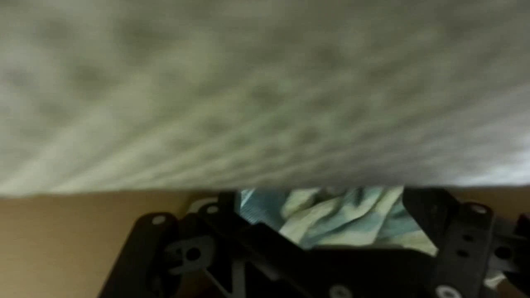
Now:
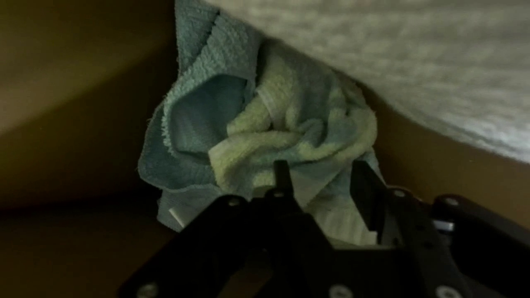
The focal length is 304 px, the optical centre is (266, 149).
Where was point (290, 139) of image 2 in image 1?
[334, 204]
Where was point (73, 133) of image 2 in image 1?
hidden
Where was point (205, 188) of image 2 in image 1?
hidden
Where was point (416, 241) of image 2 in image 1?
on the gripper
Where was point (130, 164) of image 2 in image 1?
hidden
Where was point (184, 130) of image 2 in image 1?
hidden
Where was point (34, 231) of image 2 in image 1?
out of view
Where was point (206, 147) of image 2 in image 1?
hidden
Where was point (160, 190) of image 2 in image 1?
hidden
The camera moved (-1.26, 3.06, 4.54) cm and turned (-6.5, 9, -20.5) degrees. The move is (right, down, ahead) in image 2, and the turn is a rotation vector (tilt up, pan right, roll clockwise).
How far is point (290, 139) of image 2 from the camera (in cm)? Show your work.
Same point in image 1: (334, 204)
Lens distortion: small
With the camera's turn undone = (334, 204) rotated by (6.5, -9, 20.5) degrees = (269, 180)
Parallax in y = 180 - 139 = 41 px
Pixels from centre = 180 - 149 = 31 px
Depth = (focal length * move down - pixels from centre * move ahead) / parallax = (304 * 3.06 - 31 * 4.54) / 41 = (930.24 - 140.74) / 41 = 789.5 / 41 = 19.3 cm
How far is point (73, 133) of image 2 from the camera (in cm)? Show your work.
Same point in image 1: hidden, so can't triangulate
Depth ≈ 20.1 cm
